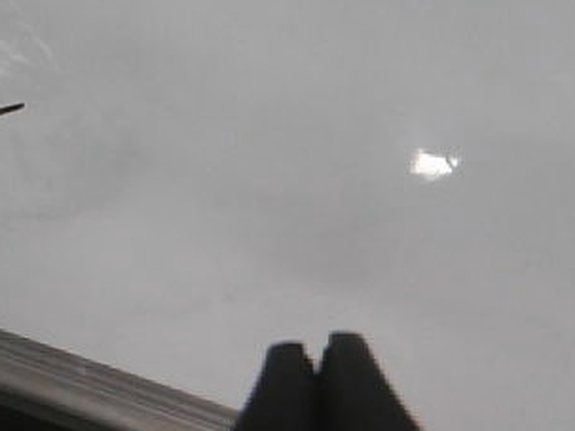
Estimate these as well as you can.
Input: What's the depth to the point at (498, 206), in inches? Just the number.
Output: 11.3
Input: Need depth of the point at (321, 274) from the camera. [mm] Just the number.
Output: 305
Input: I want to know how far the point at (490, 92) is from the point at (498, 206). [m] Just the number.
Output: 0.035
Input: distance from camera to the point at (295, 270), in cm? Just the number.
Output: 30.7
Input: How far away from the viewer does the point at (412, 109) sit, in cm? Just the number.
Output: 28.9
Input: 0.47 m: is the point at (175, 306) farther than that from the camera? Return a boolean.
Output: false
